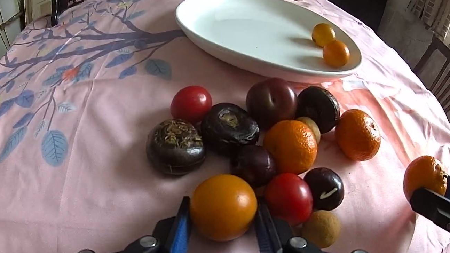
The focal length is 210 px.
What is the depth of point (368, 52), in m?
0.31
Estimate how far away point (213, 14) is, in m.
0.28
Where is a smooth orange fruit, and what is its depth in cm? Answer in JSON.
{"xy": [223, 207], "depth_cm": 9.9}
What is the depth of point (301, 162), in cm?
12.8
